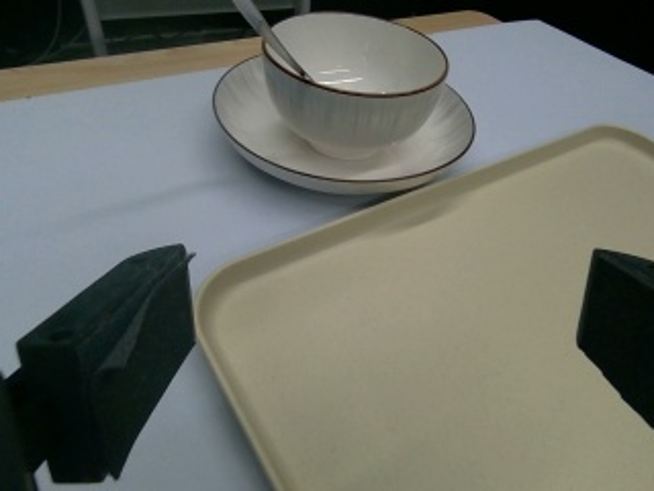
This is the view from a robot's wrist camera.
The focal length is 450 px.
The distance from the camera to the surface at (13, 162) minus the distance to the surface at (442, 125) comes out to -4.3 centimetres.
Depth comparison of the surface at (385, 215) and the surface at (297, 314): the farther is the surface at (385, 215).
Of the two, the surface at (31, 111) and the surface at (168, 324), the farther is the surface at (31, 111).
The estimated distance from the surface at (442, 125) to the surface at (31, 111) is 29.4 centimetres.
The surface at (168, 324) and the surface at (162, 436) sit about 11.5 centimetres from each other.
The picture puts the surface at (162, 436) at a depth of 17.5 centimetres.
